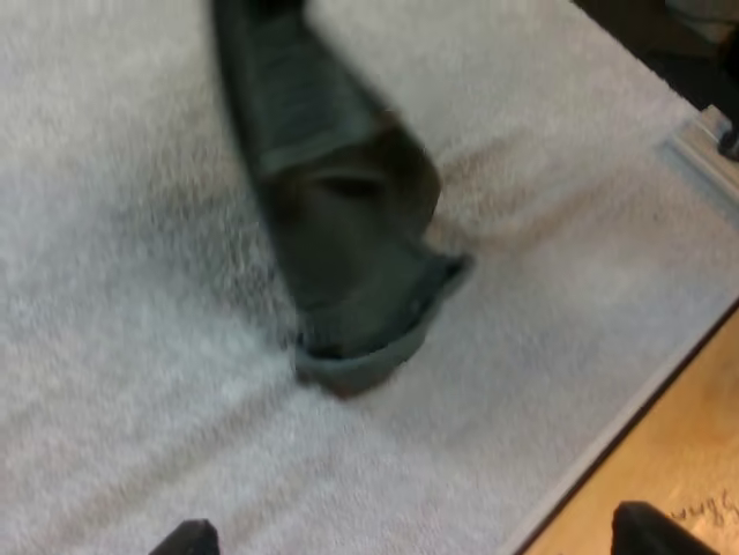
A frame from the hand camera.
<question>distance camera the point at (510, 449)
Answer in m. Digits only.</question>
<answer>0.371</answer>
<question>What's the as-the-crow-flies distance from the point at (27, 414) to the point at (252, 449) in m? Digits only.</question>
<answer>0.099</answer>
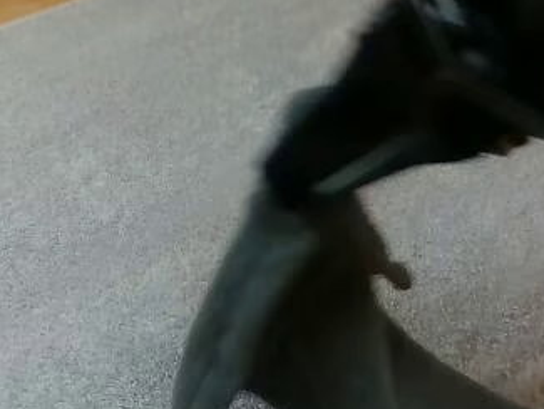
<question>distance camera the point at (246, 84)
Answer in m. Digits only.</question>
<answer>0.523</answer>
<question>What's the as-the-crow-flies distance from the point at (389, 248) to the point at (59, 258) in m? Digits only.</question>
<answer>0.141</answer>
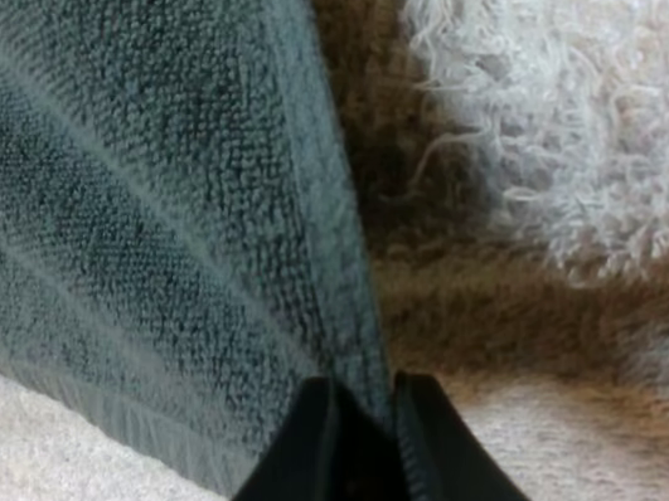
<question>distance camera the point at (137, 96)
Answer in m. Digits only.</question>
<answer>0.135</answer>
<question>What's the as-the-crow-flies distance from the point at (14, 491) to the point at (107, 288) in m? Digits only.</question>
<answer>0.141</answer>
